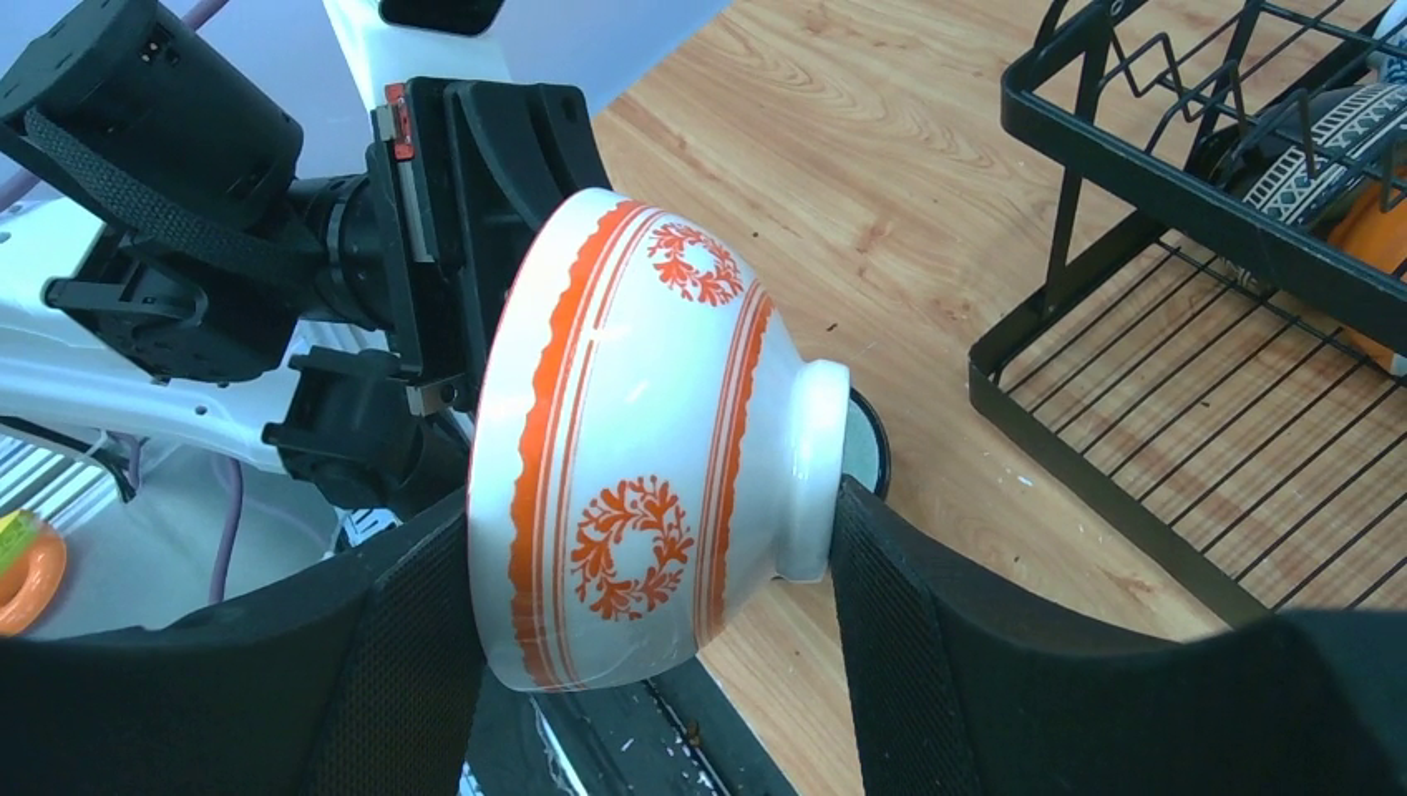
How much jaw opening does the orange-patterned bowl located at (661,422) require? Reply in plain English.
From the image, the width of the orange-patterned bowl located at (661,422) is estimated at 0.065 m.
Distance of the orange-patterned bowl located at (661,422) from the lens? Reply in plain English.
Measured from the camera, the orange-patterned bowl located at (661,422) is 0.117 m away.
